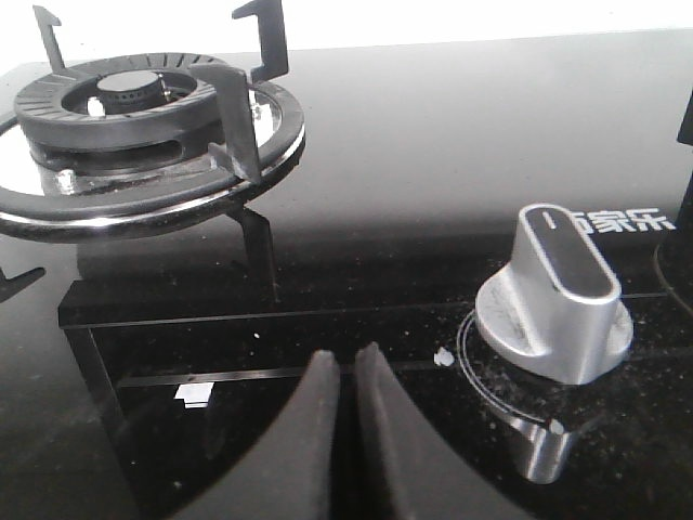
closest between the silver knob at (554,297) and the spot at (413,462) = The spot at (413,462)
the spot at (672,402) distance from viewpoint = 0.149 meters
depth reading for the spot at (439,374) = 0.161 meters
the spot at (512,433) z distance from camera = 0.143 meters
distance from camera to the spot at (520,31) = 0.557 meters
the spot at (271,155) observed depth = 0.279 meters
